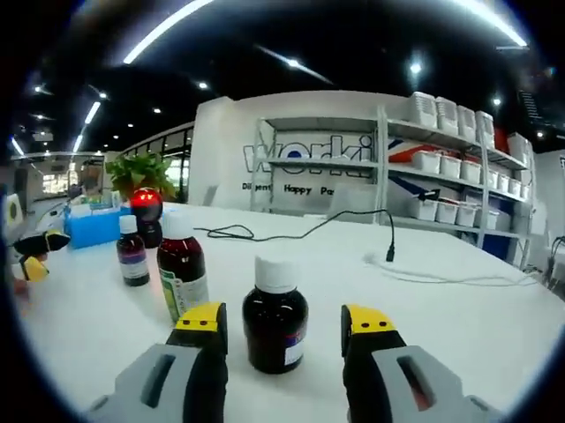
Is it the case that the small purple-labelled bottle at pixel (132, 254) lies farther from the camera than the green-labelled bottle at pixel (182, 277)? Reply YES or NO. YES
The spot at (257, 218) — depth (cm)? 85.8
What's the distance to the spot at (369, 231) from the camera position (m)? 0.725
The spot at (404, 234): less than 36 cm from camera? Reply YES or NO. NO
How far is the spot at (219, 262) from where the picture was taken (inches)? 13.2
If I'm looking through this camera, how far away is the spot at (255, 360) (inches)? 4.3
